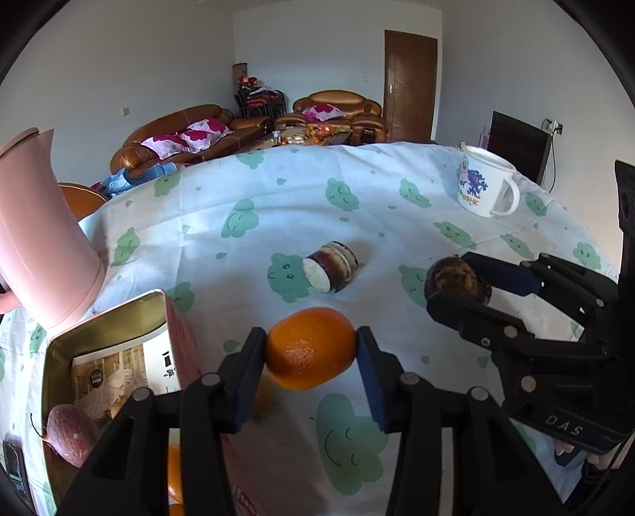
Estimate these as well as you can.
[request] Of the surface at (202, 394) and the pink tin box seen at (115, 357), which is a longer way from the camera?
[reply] the pink tin box seen at (115, 357)
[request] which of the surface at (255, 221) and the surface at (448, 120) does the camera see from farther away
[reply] the surface at (448, 120)
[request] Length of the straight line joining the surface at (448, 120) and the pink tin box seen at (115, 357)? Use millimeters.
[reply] 4202 millimetres
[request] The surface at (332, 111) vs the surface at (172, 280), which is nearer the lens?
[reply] the surface at (172, 280)
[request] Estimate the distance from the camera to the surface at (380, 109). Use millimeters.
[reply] 2996 millimetres
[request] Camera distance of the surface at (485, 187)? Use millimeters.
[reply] 281 millimetres
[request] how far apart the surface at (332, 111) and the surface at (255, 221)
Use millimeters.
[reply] 3296 millimetres
